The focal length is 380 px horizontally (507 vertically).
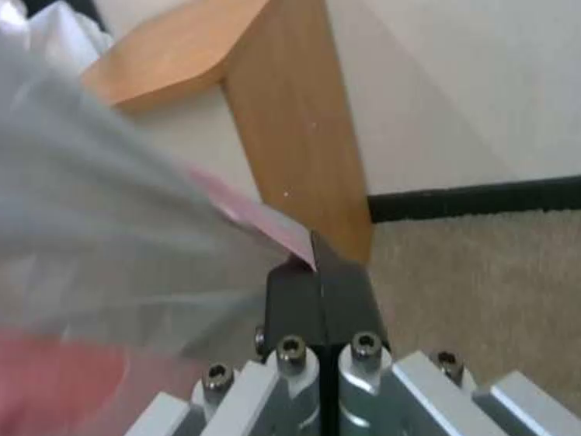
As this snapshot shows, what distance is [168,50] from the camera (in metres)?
0.498

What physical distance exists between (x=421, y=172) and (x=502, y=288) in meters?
0.214

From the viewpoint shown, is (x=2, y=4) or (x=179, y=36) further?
(x=2, y=4)

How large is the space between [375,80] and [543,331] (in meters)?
0.401

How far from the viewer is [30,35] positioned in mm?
650

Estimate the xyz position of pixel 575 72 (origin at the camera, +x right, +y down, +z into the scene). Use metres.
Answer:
(0.432, -0.165, 0.575)

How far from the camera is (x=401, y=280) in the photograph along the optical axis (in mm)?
719

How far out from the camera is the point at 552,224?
2.181ft

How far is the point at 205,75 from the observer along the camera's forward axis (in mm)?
374

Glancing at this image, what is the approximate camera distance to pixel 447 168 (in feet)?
2.362

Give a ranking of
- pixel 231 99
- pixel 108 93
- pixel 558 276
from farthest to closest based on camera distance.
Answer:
pixel 558 276 > pixel 108 93 > pixel 231 99

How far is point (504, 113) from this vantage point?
2.089 ft

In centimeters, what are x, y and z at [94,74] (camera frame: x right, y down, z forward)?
(-31.0, -16.9, 58.9)

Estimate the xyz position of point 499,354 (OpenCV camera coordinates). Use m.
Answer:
(0.314, 0.155, 0.571)

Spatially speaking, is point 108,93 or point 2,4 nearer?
point 108,93

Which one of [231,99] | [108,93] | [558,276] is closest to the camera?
[231,99]

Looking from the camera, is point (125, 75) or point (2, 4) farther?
point (2, 4)

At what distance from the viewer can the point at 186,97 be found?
40.4cm

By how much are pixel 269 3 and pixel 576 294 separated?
1.829 ft

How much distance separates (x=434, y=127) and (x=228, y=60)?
44.3cm

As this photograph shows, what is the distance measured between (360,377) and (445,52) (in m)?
0.623

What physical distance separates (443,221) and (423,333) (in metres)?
0.206

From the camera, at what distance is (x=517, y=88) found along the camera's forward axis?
611 mm
